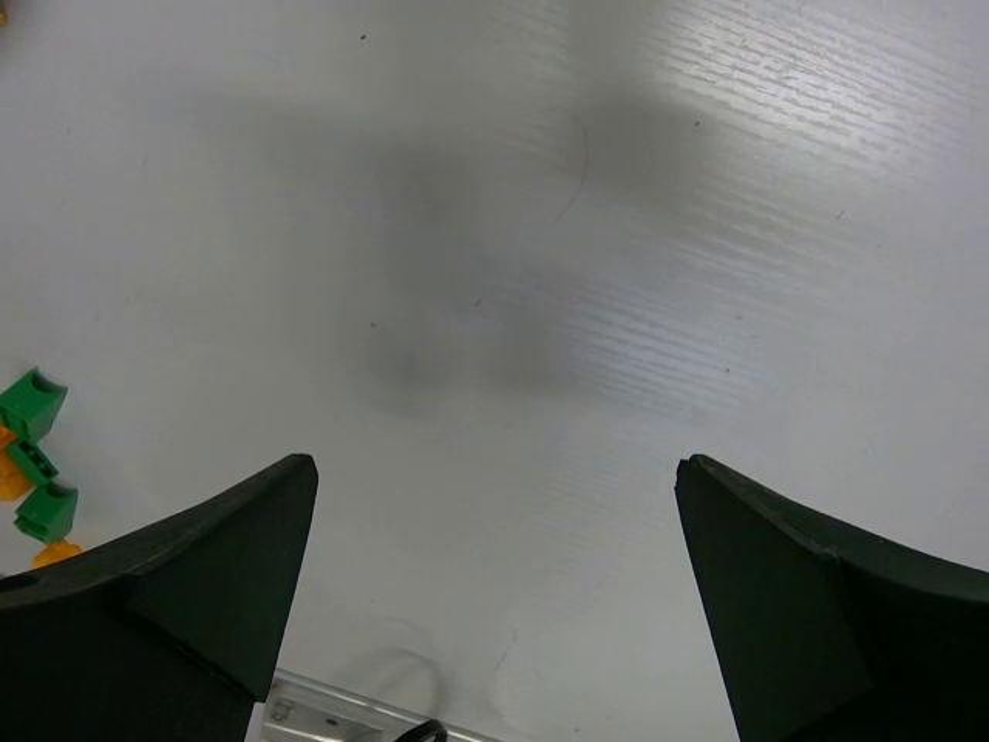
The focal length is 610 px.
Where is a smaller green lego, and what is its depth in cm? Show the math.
Position in the image: (33, 462)
Edge pixels: (14, 442), (49, 481)
Size in pixels = sqrt((49 - 14)^2 + (481 - 442)^2) = 52 px
True size ≈ 2.4 cm
Depth = focal length * true size / size in pixels = 610 * 2.4 / 52 = 28.2 cm
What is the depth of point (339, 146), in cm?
19.5
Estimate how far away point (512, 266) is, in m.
0.206
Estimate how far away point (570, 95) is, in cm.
17.7
